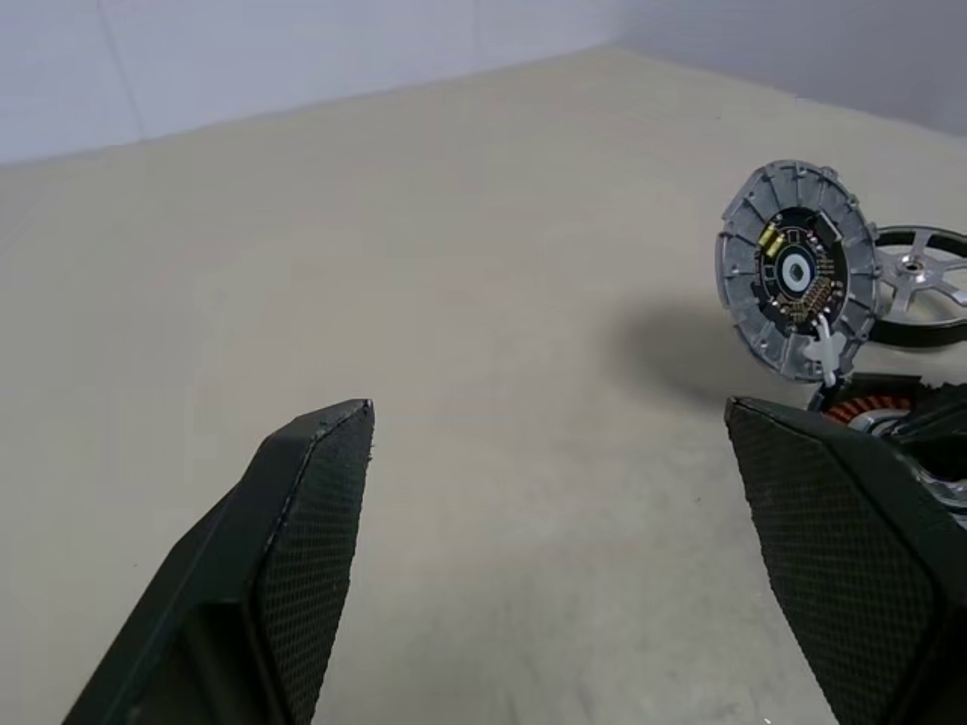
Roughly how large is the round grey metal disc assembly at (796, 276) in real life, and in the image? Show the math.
True size ≈ 8.3 cm
Edge pixels: (789, 378), (805, 164)
Size in pixels = sqrt((805 - 789)^2 + (378 - 164)^2) = 215 px
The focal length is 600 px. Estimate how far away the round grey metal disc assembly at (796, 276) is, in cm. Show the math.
Distance = focal length * true size / size in pixels = 600 * 8.3 / 215 = 23.2 cm
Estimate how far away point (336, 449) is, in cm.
8.3
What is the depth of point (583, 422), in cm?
25.7
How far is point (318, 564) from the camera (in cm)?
7.5
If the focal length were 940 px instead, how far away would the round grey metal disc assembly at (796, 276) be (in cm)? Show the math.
Distance = focal length * true size / size in pixels = 940 * 8.3 / 215 = 36.3 cm
